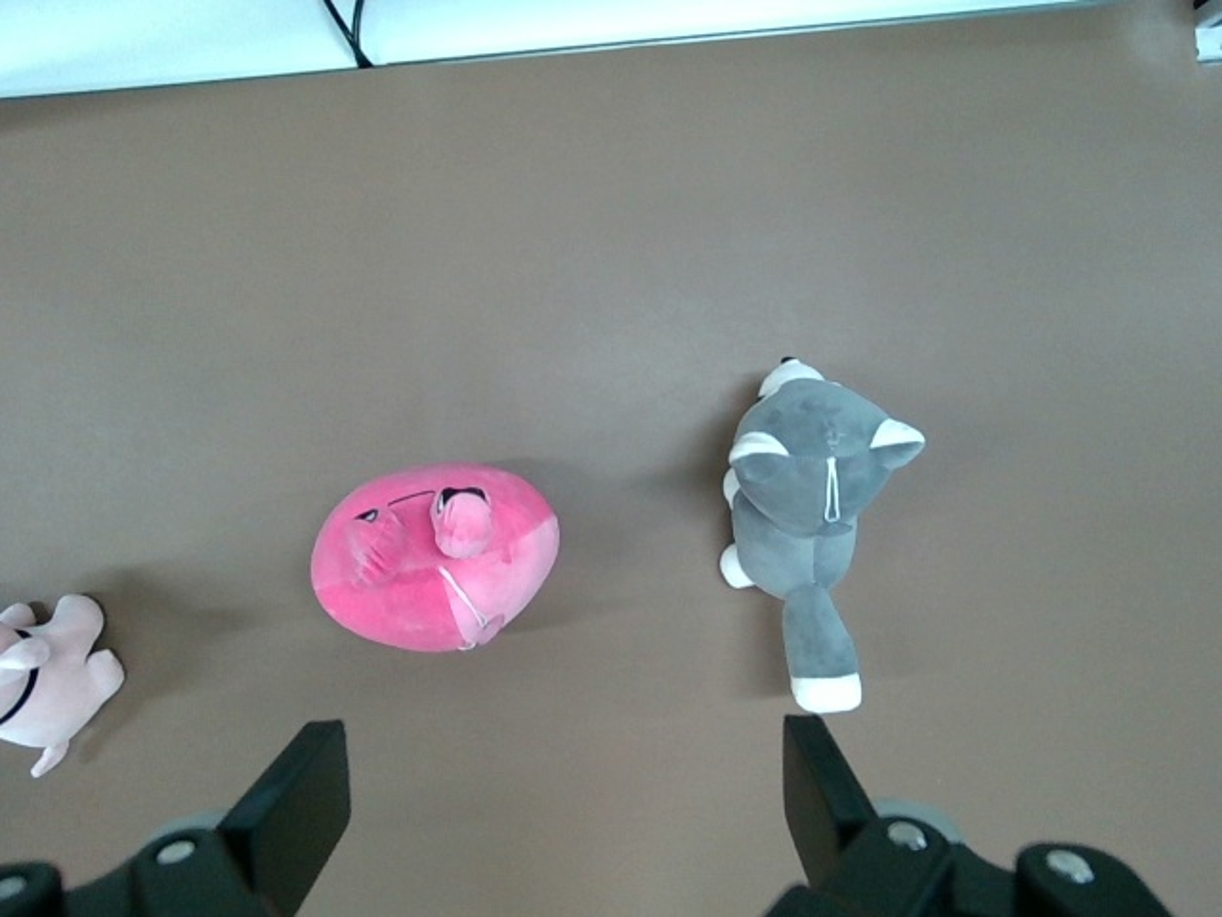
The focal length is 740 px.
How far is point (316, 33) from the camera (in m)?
0.622
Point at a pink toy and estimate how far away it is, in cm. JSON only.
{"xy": [430, 558], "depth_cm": 50.5}
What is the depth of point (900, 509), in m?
0.676
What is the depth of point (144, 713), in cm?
65.4
